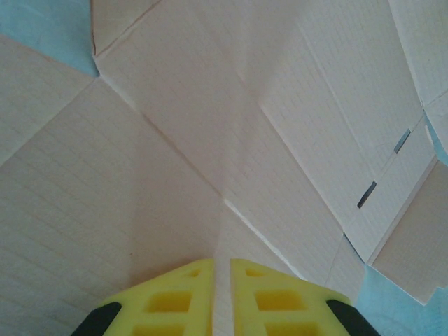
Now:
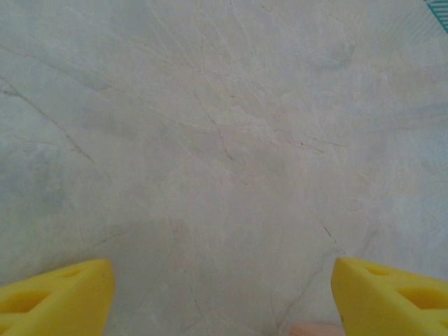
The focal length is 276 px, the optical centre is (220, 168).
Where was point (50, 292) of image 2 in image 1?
on the gripper
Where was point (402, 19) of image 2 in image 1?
out of view
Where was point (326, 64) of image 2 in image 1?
out of view
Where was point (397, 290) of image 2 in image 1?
on the gripper
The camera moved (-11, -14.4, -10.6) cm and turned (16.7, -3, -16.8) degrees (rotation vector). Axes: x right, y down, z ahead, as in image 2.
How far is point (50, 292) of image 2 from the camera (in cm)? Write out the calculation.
In image 1: it moves with the camera, so can't triangulate
Depth: about 6.9 cm
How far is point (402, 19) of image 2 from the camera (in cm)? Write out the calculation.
In image 1: out of view, so can't triangulate
Depth: about 26.6 cm
